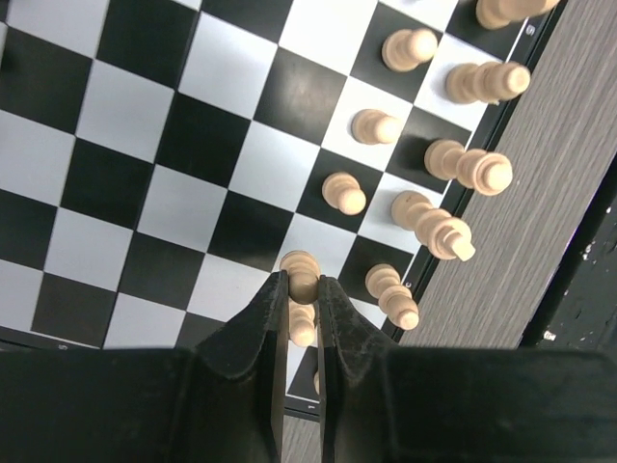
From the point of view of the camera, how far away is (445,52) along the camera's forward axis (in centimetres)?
17.8

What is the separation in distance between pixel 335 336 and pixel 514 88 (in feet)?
0.368

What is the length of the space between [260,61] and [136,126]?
0.058m

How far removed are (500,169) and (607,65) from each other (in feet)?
0.390

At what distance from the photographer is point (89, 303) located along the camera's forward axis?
0.629 ft

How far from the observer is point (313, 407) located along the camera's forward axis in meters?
0.227

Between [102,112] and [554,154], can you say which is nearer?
[102,112]

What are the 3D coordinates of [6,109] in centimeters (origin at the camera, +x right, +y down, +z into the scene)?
(-11.9, -4.8, 16.3)

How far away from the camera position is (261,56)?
0.169m

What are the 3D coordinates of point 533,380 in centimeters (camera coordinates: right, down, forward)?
(1.8, 1.2, 3.3)

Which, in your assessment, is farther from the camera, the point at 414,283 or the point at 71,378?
the point at 414,283

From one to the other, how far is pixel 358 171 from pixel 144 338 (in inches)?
5.09

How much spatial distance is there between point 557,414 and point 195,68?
6.70 inches

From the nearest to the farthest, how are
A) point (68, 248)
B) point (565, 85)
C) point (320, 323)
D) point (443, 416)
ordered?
point (443, 416)
point (320, 323)
point (68, 248)
point (565, 85)

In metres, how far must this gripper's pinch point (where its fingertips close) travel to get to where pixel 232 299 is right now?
0.062

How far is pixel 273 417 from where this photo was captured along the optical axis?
8.3 centimetres

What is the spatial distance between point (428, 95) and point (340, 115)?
0.040 meters

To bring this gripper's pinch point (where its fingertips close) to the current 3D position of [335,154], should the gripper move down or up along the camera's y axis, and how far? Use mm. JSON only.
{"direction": "up", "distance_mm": 53}

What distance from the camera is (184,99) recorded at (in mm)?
170

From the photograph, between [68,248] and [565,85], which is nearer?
[68,248]

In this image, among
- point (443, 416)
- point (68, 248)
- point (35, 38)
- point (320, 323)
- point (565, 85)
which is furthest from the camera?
point (565, 85)

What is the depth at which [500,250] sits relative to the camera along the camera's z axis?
0.231 m

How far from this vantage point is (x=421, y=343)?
0.242 m

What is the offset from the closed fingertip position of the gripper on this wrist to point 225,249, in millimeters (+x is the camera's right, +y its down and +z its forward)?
(-35, -10, 43)

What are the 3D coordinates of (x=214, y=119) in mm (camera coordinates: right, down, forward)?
(-39, -47, 174)

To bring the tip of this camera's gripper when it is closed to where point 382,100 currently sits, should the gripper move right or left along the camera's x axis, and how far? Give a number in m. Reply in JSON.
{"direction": "right", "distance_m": 0.035}

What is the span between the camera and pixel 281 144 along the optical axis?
18.1 centimetres
